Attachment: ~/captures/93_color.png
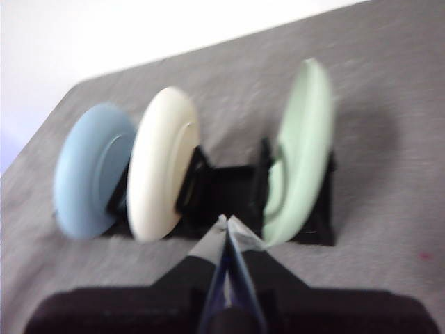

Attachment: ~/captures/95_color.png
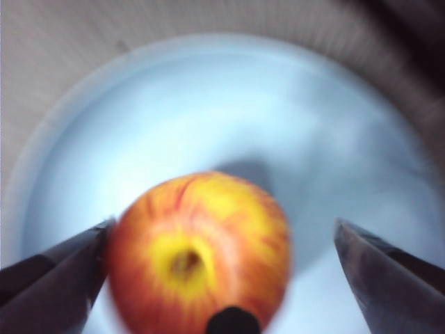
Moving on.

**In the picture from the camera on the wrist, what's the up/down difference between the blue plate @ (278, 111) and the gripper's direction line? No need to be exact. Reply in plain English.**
Estimate: 0.04 m up.

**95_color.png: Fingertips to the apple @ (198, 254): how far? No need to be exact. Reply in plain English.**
Close to 0.03 m.

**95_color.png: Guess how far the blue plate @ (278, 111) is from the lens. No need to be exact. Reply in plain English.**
The camera is 0.15 m from the blue plate @ (278, 111).

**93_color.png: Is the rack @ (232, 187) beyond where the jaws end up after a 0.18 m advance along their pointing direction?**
yep

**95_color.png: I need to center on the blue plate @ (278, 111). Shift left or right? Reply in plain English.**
Right, I think.

